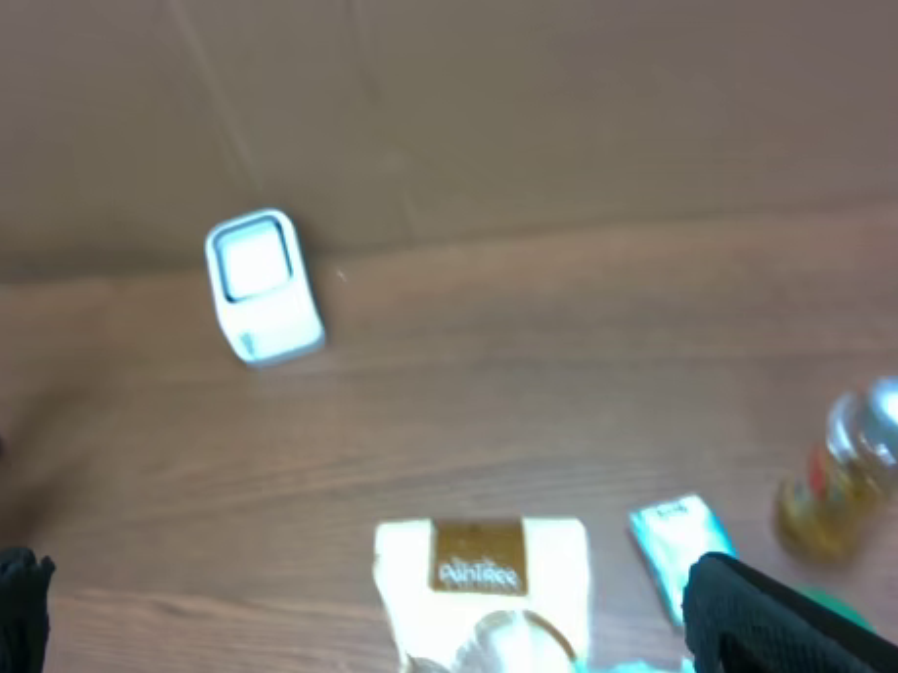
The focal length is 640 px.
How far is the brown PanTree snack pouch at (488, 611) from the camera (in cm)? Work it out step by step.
Real size ≈ 13.8 cm
Endpoints: (388, 611), (587, 611)
Size in pixels = 587 − 388 = 199 px
Distance from the camera = focal length × real size / size in pixels = 640 × 13.8 / 199 = 44.4 cm
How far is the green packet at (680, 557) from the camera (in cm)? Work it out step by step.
Real size ≈ 5.4 cm
Endpoints: (652, 571), (726, 537)
Size in pixels = √((726 − 652)² + (571 − 537)²) = 81 px
Distance from the camera = focal length × real size / size in pixels = 640 × 5.4 / 81 = 42.7 cm
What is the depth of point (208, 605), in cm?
50.6
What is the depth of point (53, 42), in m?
0.543
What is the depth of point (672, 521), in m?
0.432
